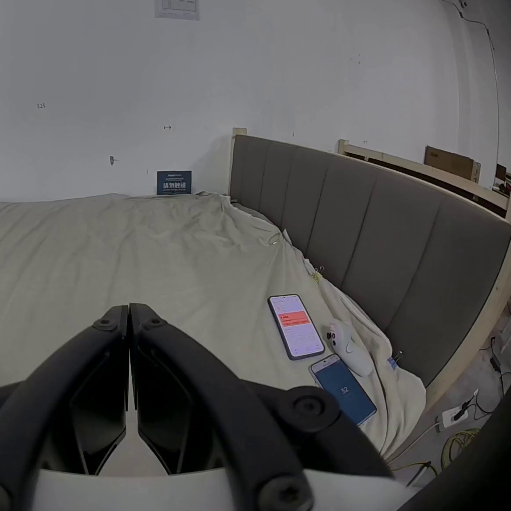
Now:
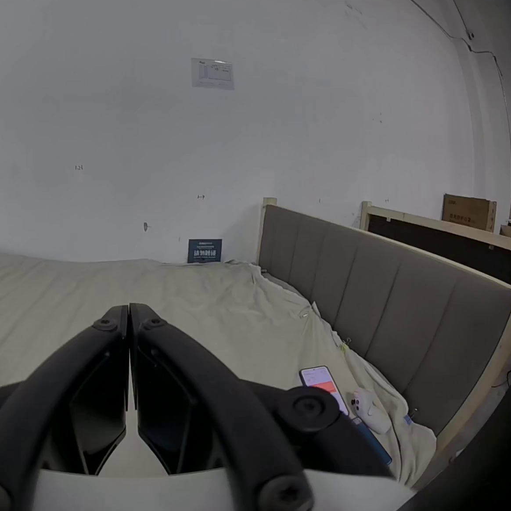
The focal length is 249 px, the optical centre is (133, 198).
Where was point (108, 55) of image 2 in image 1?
out of view
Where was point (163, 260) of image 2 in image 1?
[131, 193]
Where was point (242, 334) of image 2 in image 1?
[207, 259]
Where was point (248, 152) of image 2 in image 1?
[215, 82]
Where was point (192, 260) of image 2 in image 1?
[161, 192]
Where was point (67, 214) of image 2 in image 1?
[32, 154]
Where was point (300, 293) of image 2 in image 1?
[271, 220]
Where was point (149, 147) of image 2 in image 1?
[111, 79]
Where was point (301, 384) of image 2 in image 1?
[270, 312]
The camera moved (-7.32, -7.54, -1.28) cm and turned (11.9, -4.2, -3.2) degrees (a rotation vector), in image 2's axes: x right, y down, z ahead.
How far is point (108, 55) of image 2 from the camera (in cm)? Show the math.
In image 1: out of view, so can't triangulate
Estimated depth ~ 114.3 cm
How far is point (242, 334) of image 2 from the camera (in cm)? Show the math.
In image 1: (207, 259)
Lens distortion: too large to triangulate
Estimated depth ~ 58.2 cm
